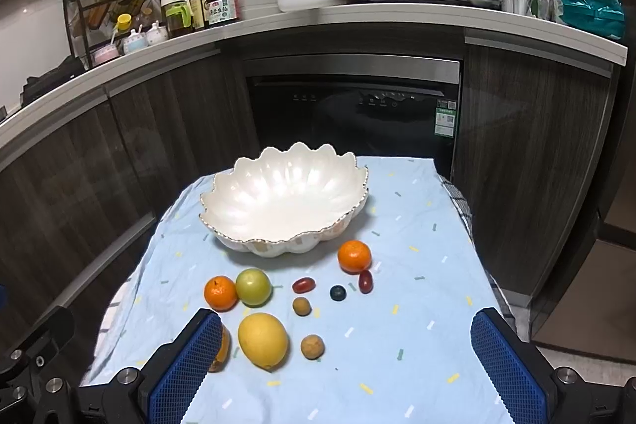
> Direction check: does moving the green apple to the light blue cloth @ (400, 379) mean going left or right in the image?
Right.
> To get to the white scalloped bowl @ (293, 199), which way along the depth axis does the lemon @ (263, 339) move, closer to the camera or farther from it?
Farther.
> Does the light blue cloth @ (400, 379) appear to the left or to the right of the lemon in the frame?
Right.
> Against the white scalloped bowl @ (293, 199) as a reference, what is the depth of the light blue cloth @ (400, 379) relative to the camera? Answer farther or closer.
Closer.
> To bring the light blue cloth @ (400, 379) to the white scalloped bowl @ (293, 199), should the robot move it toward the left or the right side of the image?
Left.
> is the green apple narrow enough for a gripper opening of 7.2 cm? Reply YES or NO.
YES.
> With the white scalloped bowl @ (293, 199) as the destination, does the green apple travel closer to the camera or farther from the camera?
Farther.
